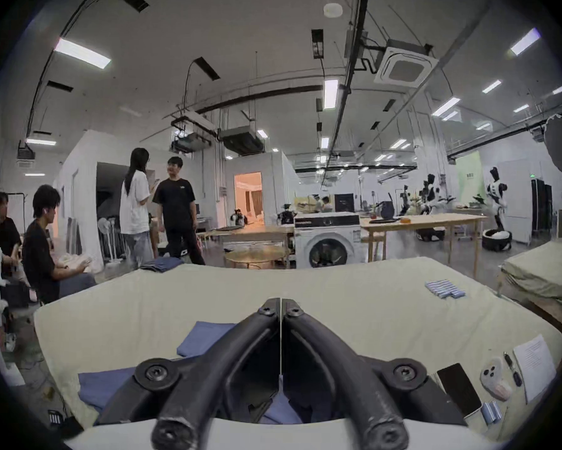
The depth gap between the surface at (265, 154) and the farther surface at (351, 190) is 1.67 metres.
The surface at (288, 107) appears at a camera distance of 6.73 metres.
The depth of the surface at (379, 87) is 4.77 metres.
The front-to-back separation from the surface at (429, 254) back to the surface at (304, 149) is 6.43 metres.
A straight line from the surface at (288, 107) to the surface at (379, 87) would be 3.93 metres long.
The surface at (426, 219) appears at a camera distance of 1.53 metres.
